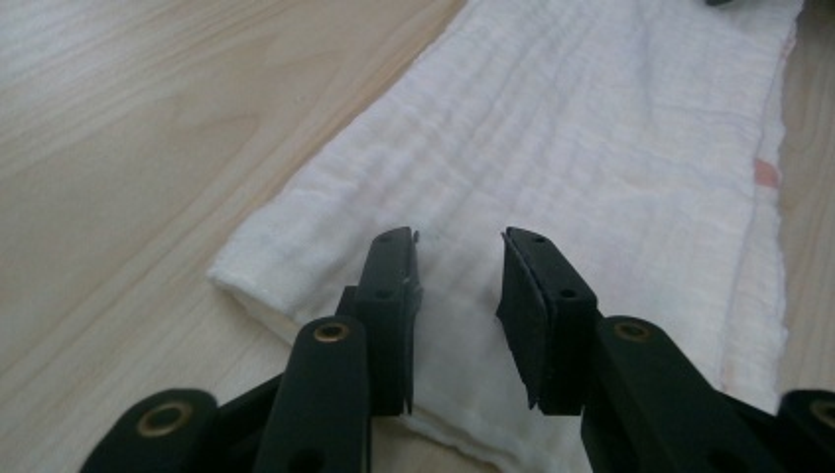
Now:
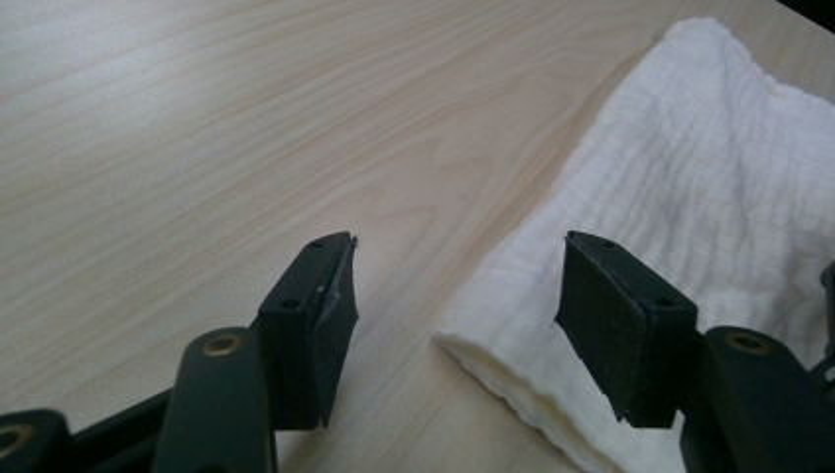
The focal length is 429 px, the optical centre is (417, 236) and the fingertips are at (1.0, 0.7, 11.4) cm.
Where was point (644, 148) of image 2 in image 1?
[519, 25]
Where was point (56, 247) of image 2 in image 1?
out of view
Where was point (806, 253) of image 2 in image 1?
[719, 137]
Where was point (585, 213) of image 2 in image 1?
[428, 108]
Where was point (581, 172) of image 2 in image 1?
[430, 59]
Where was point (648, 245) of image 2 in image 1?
[521, 142]
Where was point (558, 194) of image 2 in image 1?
[393, 86]
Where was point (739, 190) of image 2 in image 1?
[644, 71]
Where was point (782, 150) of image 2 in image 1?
[702, 24]
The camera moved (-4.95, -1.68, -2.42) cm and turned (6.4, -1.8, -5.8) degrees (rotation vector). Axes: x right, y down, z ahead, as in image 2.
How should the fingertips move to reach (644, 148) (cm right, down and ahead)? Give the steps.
Match in image 1: (519, 25)
Lens distortion: small
With the camera's turn undone = (519, 25) rotated by (-6.4, 1.8, 5.8) degrees = (546, 91)
Parallax in x = 546 - 644 = -98 px
Pixels from centre = 546 - 417 = 129 px
Depth = (focal length × move right - pixels from centre × move ahead) / parallax = (429 × (-4.95) - 129 × (-2.42)) / (-98) = (-2123.55 - (-312.18)) / (-98) = -1811.37 / (-98) = 18.5 cm
Right of the camera = (x - centre x) × depth / focal length = (644 - 417) × 18.5 / 429 = 9.8 cm
Down from the camera = (y - centre y) × depth / focal length = (148 - 236) × 18.5 / 429 = -3.8 cm
From the fingertips = (right, down, depth) - fingertips = (9.8, -3.8, 18.5) - (1.0, 0.7, 11.4) = (8.8, -4.5, 7.1) cm
If I closed now, would that point be between the fingertips? no
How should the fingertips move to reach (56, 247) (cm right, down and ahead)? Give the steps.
Match in image 1: out of view, so can't triangulate
Depth by eye ≈ 12.5 cm
Right of the camera ≈ -10.7 cm
Down from the camera ≈ 0.3 cm
From the fingertips = (right, down, depth) - fingertips = (-10.7, 0.3, 12.5) - (1.0, 0.7, 11.4) = (-11.7, -0.4, 1.1) cm
If I closed now, would that point be between the fingertips? no
